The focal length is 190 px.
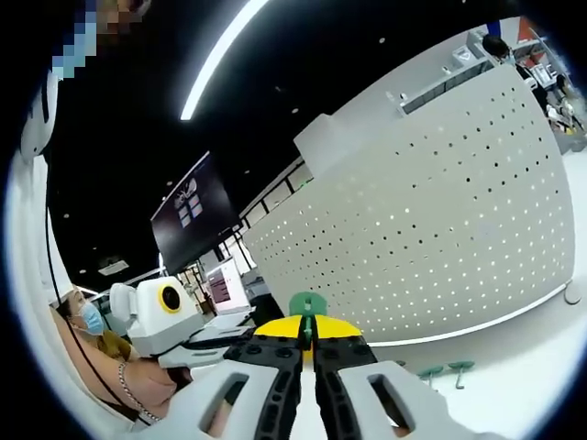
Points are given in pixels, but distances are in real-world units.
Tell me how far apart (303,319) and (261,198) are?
15.642ft

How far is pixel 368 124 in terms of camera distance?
2412mm

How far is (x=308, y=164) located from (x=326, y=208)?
110.99 inches

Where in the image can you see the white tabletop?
(514,385)

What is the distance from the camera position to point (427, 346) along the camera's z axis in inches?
9.99

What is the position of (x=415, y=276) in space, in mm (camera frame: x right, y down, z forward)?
(177, 82, 266)

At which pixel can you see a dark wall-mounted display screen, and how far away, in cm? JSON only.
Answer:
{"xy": [190, 213], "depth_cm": 73.3}

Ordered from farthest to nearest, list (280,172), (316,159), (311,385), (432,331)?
1. (280,172)
2. (316,159)
3. (311,385)
4. (432,331)

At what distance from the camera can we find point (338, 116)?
2.640 meters

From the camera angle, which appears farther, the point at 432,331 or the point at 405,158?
the point at 432,331

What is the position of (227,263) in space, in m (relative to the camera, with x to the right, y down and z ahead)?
(-0.347, 0.171, 0.805)

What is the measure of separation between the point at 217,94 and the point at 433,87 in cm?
246.3

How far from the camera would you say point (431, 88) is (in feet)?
4.553

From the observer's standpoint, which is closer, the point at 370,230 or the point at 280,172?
the point at 370,230

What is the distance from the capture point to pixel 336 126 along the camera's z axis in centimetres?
268.8

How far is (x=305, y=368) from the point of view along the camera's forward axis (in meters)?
0.380

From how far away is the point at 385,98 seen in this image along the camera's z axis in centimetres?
213.1

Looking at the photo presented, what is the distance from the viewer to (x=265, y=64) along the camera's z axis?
1615 millimetres

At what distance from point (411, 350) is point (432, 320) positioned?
0.250 feet
